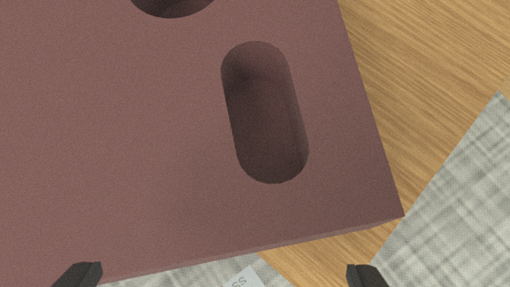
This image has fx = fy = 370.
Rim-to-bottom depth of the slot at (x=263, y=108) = 1.4 in
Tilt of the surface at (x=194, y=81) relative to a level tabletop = 0 deg
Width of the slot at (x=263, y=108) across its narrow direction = 1.2 in
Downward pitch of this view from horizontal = 71 deg
